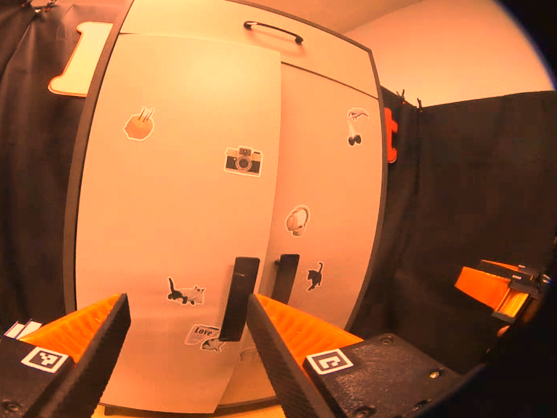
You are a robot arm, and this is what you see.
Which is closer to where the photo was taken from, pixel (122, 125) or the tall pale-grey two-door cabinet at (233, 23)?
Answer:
pixel (122, 125)
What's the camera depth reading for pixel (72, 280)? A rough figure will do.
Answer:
0.21 meters
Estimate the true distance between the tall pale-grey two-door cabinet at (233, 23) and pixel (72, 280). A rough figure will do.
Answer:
0.49 meters
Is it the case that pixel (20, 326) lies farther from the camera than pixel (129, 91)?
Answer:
yes
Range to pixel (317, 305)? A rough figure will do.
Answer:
0.40 meters
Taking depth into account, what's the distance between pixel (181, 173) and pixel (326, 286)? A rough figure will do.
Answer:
0.30 meters
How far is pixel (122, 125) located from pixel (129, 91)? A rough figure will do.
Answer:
0.05 meters
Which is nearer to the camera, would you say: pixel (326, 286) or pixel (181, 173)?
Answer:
pixel (181, 173)
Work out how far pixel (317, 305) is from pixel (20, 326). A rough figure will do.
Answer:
0.61 meters
